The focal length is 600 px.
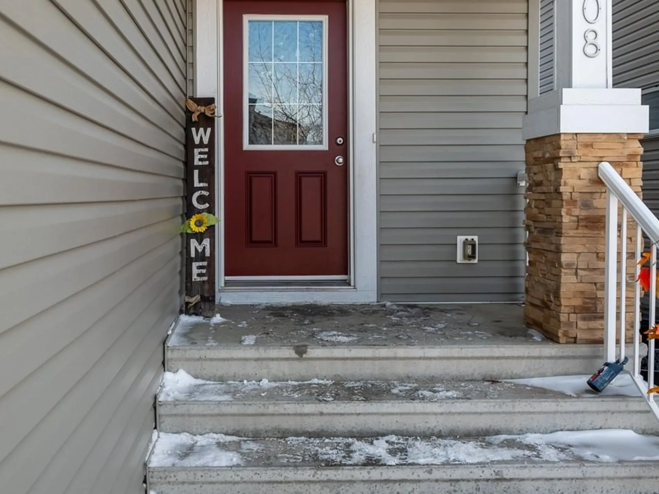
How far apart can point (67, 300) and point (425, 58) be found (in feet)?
10.4

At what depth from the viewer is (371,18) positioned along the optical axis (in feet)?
12.3

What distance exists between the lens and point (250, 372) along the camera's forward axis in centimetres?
270

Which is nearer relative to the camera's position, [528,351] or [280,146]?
[528,351]

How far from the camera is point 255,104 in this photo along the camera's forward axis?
3.80 meters

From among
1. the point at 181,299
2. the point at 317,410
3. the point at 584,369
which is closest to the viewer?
the point at 317,410

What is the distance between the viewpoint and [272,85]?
3801 millimetres

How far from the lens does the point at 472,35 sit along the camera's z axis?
3.91 meters

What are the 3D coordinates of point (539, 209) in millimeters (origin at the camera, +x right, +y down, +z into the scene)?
(1044, -200, 3127)

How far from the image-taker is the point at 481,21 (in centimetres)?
390

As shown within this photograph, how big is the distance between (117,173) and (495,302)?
2953mm

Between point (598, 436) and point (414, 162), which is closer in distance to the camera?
point (598, 436)

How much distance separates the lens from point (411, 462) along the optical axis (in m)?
2.29

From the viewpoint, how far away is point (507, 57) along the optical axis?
3940 mm

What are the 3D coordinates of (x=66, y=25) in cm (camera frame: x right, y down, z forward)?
(-56, -47, 119)

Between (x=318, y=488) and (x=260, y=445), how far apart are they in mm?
284

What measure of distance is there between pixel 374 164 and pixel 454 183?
546 mm

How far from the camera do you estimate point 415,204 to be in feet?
13.0

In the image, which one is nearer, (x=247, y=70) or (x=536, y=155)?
(x=536, y=155)

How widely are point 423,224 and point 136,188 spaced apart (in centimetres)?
235

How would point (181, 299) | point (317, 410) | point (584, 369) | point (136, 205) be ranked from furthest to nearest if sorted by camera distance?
1. point (181, 299)
2. point (584, 369)
3. point (317, 410)
4. point (136, 205)

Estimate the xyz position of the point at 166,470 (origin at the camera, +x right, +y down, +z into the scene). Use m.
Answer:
(-0.59, 0.79, 2.15)

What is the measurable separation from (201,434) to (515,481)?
1.19 metres
